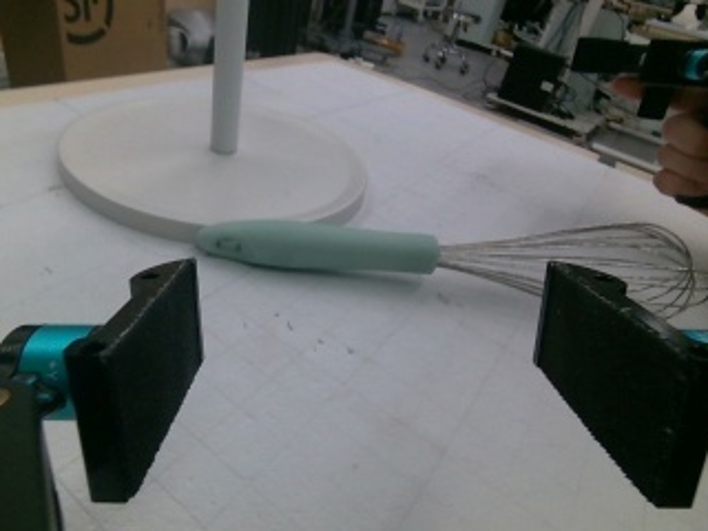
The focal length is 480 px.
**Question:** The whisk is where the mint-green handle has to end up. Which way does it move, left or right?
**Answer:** Right.

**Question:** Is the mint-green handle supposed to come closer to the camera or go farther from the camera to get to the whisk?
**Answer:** Farther.

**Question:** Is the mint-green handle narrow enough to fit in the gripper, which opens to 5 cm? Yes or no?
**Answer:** Yes.

